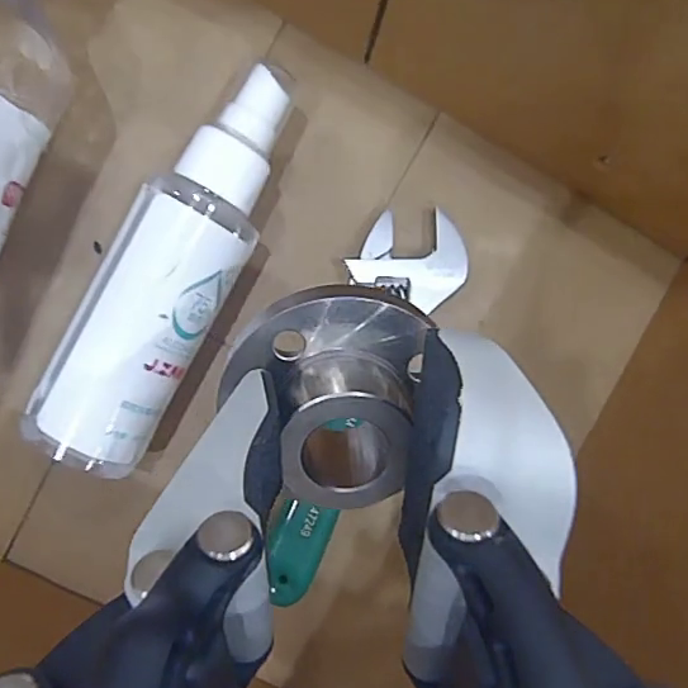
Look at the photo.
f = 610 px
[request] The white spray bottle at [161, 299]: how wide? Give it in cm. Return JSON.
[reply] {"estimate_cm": 4}
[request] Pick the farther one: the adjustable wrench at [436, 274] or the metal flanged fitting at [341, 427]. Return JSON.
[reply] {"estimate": "adjustable wrench"}
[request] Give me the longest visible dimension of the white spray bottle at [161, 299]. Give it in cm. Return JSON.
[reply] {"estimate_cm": 14}
